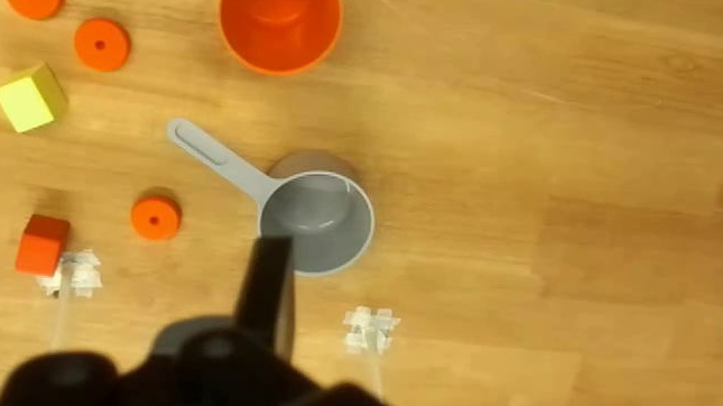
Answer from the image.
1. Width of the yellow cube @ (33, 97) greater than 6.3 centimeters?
No.
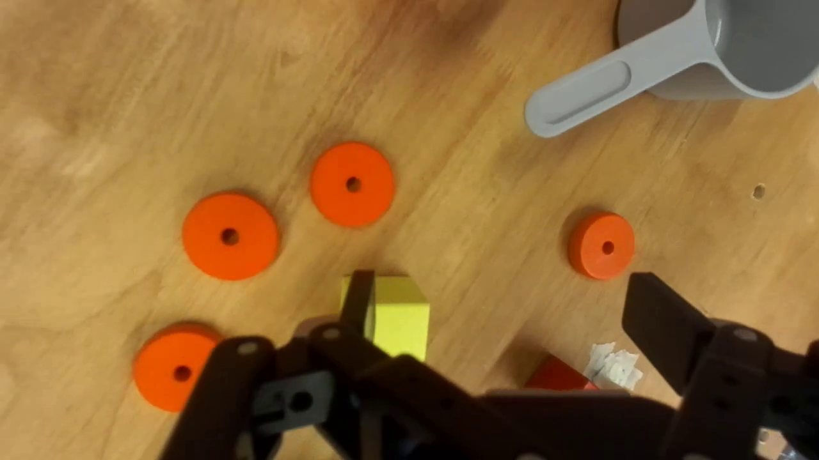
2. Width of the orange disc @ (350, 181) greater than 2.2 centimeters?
Yes.
